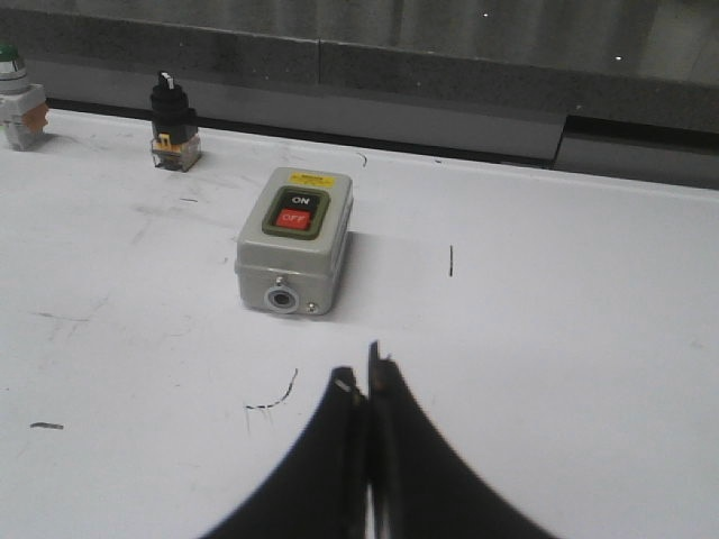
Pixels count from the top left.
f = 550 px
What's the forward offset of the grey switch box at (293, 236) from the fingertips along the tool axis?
Around 20.2 centimeters to go.

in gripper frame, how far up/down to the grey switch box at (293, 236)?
The gripper should go 2.9 centimeters down.

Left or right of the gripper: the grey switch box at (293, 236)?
It's left for the grey switch box at (293, 236).

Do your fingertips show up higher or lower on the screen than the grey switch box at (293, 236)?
The fingertips are lower in the image.

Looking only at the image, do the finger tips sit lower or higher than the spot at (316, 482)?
The finger tips are higher in the image.

